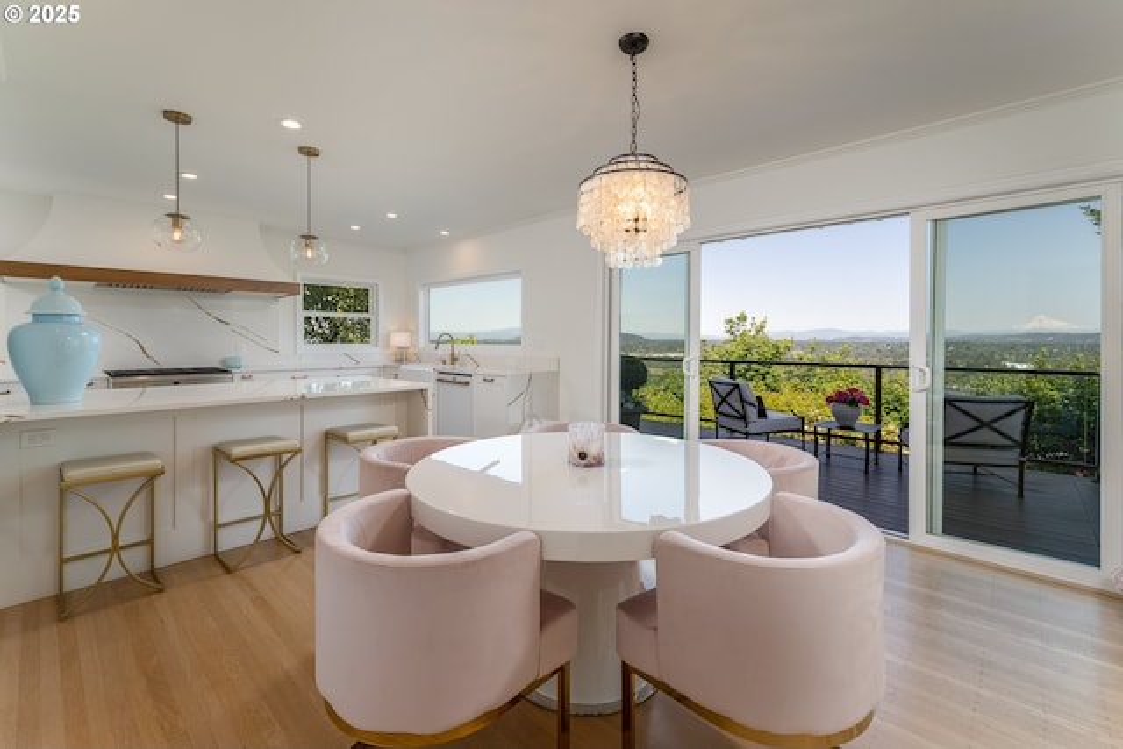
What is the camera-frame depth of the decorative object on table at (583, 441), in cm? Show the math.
Edges: (586, 421), (586, 467)
Actual span across the line of sight ≈ 17.4 cm
Apparent span = 467 - 421 = 46 px
Focal length ≈ 510 px
Depth = focal length × actual span / apparent span = 510 × 17.4 / 46 = 192.9 cm
